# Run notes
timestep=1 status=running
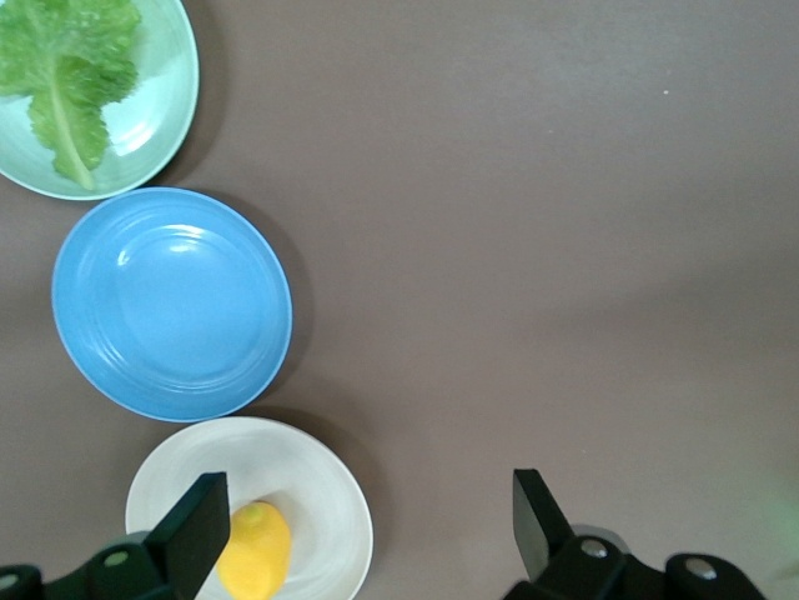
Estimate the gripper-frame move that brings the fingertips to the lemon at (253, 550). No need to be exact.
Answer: left by 11cm / down by 17cm / forward by 21cm
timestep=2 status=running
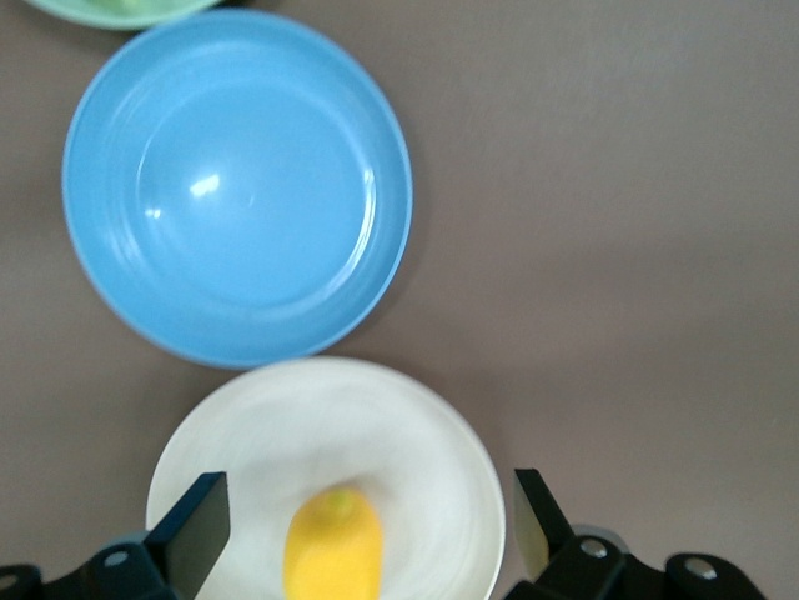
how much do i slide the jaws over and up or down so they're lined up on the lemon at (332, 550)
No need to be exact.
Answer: left by 3cm / down by 9cm
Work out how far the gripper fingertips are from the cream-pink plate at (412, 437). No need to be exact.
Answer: roughly 14cm
